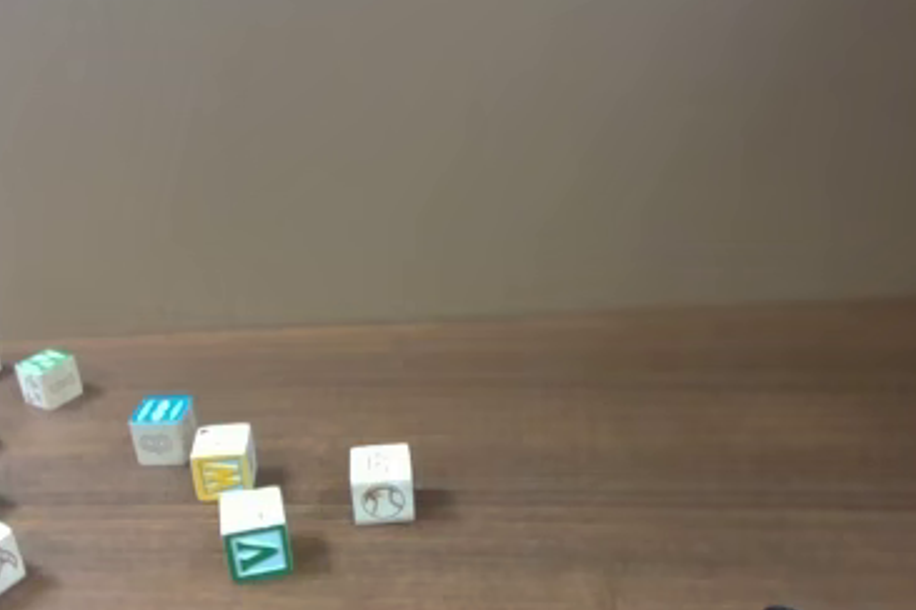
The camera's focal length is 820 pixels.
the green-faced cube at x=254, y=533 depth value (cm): 36.9
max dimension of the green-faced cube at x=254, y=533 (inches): 1.6
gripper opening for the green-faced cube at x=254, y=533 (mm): 28
